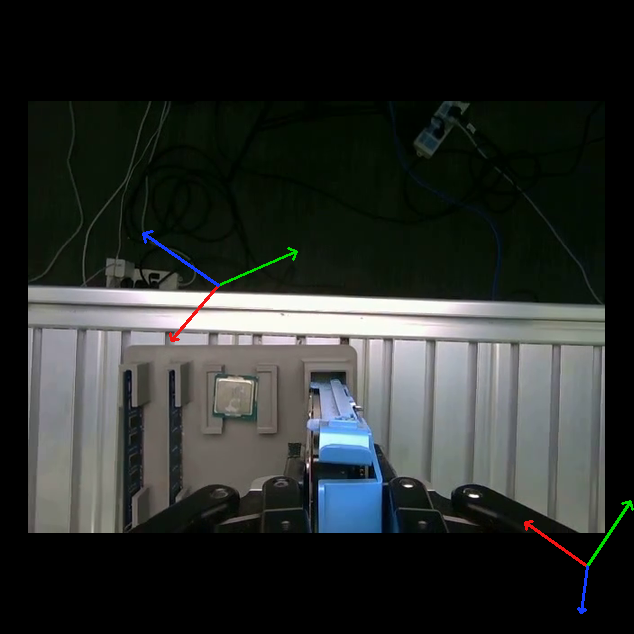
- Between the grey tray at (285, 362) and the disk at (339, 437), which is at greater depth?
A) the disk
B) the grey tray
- B
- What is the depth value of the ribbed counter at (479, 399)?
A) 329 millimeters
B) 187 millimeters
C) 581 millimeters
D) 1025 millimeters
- A
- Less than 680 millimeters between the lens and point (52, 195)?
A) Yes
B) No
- B
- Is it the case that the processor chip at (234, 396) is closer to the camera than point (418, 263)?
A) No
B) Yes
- B
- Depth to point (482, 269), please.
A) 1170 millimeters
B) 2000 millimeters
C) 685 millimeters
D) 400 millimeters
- A
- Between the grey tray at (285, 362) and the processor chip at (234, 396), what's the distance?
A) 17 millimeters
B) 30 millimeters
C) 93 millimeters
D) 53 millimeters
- D
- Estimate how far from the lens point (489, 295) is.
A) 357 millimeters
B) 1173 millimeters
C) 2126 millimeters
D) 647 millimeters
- B
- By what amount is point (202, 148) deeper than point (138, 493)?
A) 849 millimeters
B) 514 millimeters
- A
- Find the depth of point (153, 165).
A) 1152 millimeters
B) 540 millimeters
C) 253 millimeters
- A
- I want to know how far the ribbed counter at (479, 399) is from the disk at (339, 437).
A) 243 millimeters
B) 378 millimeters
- A
